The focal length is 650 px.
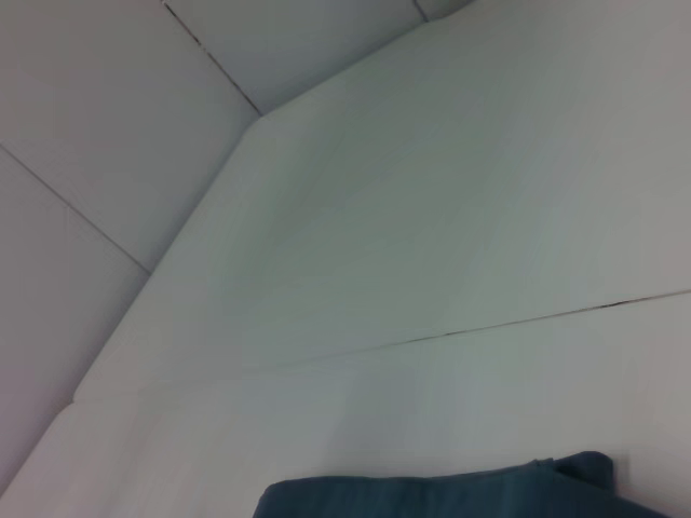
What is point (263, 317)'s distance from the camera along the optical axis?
2.113ft

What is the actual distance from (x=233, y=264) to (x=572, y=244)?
461mm

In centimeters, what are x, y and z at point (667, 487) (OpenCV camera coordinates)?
(13.8, 9.9, 28.9)

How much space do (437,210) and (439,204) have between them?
0.033 ft

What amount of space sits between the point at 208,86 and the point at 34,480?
0.676 m

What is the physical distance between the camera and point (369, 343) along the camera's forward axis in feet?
1.648

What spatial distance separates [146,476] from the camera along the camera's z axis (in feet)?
1.933

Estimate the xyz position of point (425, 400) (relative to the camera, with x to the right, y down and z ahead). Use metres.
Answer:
(0.048, 0.089, 0.421)

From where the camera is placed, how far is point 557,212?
46.5 cm

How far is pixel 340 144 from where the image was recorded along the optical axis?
2.732ft

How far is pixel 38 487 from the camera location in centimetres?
72.6

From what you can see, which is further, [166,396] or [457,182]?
[166,396]

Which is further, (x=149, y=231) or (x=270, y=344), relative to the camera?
(x=149, y=231)

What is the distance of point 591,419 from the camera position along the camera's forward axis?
33.6 cm

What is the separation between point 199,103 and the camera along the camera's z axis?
3.629 feet

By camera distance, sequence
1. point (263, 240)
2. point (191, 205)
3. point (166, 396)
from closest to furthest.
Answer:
point (166, 396) < point (263, 240) < point (191, 205)

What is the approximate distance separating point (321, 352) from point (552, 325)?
20.6 cm

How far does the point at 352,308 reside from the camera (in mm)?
552

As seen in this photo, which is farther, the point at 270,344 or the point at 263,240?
the point at 263,240

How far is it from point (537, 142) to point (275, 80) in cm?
67.5

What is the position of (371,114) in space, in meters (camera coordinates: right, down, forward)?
(0.026, -0.186, 0.830)

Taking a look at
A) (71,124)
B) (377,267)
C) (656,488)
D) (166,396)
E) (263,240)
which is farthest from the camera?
(71,124)

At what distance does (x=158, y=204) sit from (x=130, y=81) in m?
0.191
